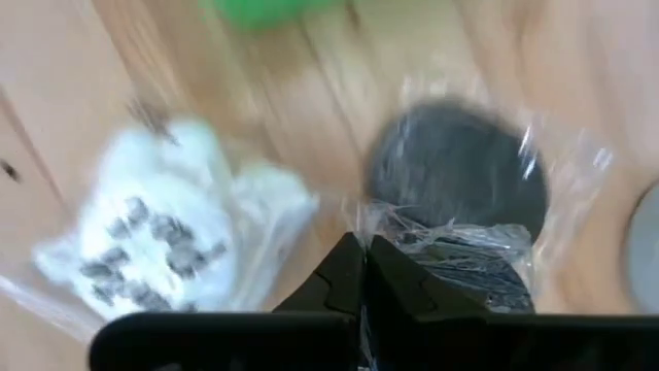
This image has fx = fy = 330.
Range to pixel column 311, row 204? Give it in metres. Reply in plain English. -> Maybe 0.138 m.
How far is pixel column 205, row 77 from where the picture was taken? Give it in metres. Reply in plain English. -> The depth is 0.145 m.
I want to know how far pixel column 410, row 45 is from the camera. Give it in metres. Reply in plain English. -> 0.164 m.
Pixel column 43, row 105 — depth? Give it in metres. Reply in plain English. -> Looks like 0.133 m.
Give the depth of pixel column 643, row 46 relative to the camera. Give it in metres. Reply in plain English. -> Pixel column 643, row 46 sits about 0.193 m away.
What depth would a depth sensor at the camera report for pixel column 519, row 123? Give it in metres. Reply in plain English. -> 0.178 m.
Let me know the depth of pixel column 335, row 61. Give it in metres. Reply in plain English. -> 0.156 m, roughly.
